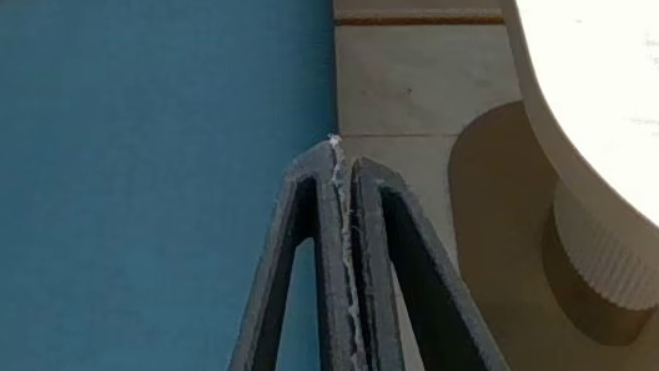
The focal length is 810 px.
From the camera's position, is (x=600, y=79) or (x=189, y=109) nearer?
(x=600, y=79)

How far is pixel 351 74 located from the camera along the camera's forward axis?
157.0 centimetres

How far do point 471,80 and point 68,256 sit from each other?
107.7cm

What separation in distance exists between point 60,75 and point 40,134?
0.278ft

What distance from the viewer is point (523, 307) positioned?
117.6 cm

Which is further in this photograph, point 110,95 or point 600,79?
point 110,95

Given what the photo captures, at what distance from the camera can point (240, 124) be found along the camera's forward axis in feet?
2.420

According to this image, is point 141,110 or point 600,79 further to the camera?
point 141,110

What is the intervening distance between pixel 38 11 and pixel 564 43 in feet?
2.092

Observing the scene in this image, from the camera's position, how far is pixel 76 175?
68.9cm

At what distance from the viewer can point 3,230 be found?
646 mm

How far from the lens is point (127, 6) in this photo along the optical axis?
85.8 cm

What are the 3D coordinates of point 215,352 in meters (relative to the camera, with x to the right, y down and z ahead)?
(-0.083, 0.120, 0.579)

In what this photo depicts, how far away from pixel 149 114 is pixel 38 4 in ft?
0.751

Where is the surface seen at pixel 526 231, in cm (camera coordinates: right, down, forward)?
(29.6, 7.1, 127.0)

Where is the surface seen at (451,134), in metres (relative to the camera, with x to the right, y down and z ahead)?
(0.211, -0.089, 1.468)

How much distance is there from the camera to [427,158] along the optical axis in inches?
56.11

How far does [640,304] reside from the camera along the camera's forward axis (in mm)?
1071

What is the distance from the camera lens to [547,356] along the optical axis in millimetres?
1124

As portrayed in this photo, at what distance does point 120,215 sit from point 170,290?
8.9 cm

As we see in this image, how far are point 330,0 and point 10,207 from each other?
44.0cm
